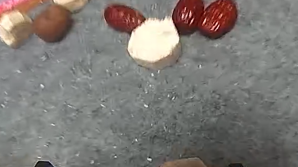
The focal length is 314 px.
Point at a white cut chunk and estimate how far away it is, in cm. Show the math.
Position in the image: (155, 43)
Edges: (127, 44), (180, 42)
Size in pixels = √((180 - 127)² + (44 - 42)²) = 53 px
Physical size ≈ 3.0 cm
Depth = focal length · physical size / size in pixels = 314 · 3.0 / 53 = 17.8 cm
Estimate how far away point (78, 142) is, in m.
0.17
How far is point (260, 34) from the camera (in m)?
0.18
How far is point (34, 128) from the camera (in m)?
0.18
